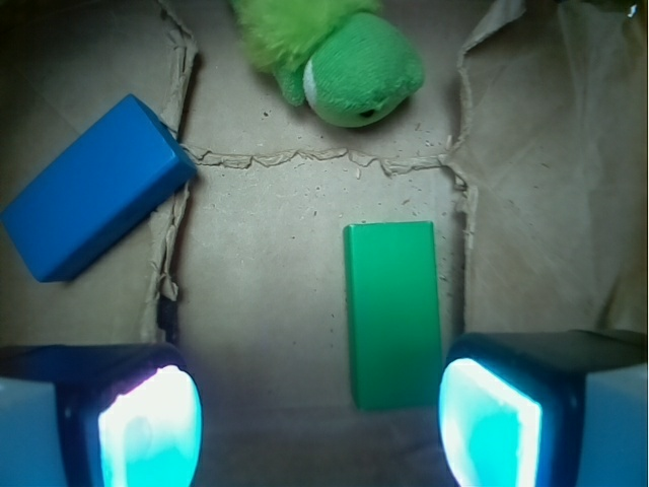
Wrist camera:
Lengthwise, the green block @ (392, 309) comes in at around 6 cm.
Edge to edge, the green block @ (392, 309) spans 3 cm.
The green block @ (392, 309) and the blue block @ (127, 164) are 10 cm apart.
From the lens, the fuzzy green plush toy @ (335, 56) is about 10 cm away.
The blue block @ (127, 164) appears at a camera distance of 11 cm.
